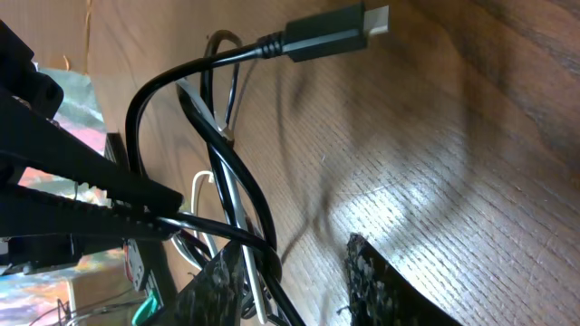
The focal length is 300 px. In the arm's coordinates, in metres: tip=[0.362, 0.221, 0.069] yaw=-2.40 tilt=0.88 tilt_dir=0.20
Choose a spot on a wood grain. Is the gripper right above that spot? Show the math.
Wood grain: at (408, 141)
Spot straight below the gripper: (399, 228)
Offset right in the picture ≈ 0.005 m
Offset up in the picture ≈ 0.044 m
Picture right, in the arm's axes = (cos(yaw), sin(yaw)) = (cos(-2.40), sin(-2.40)) = (-0.737, -0.675)
Picture up, in the arm's axes = (-sin(yaw), cos(yaw)) = (0.675, -0.737)
Move = offset right × picture right + offset up × picture up = 0.005 × (-0.737, -0.675) + 0.044 × (0.675, -0.737) = (0.026, -0.036) m
Goal = tip + move = (0.362, 0.221) + (0.026, -0.036) = (0.388, 0.185) m
Length of the move = √(0.026² + (-0.036)²) = 0.044 m
Lined up (within 0.02 m)? 0.044 ≥ 0.02, so no
